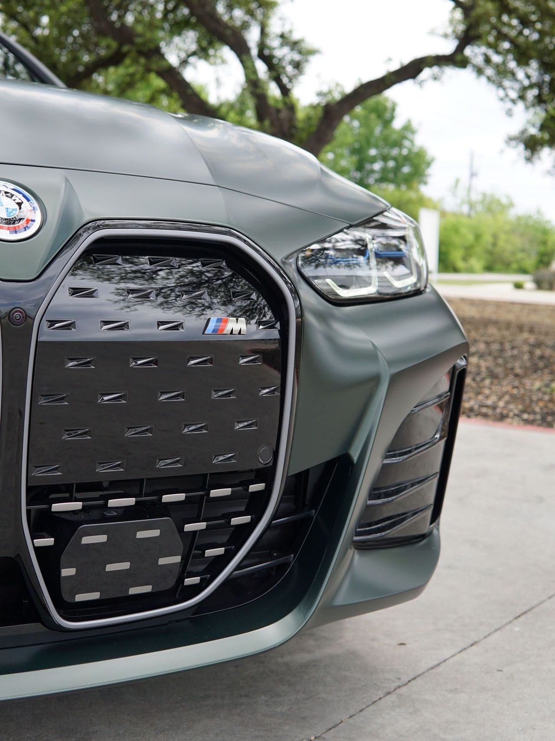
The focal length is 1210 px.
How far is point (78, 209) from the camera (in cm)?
142.4
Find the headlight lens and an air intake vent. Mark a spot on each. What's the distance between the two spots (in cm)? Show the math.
Headlight lens: at (368, 260), depth ≈ 168.1 cm
Air intake vent: at (415, 468), depth ≈ 171.6 cm
Offset across the image ≈ 29.9 cm
Depth offset = 171.6 − 168.1 = 3.5 cm
Distance = √(offset across the image² + depth offset²) = √(29.9² + 3.5²) = 30.1 cm
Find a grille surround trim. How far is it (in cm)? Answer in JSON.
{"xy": [287, 408], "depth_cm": 152.4}
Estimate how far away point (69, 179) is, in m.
1.45
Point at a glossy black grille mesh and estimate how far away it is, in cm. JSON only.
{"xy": [151, 425], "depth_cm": 144.2}
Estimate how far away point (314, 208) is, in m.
1.63
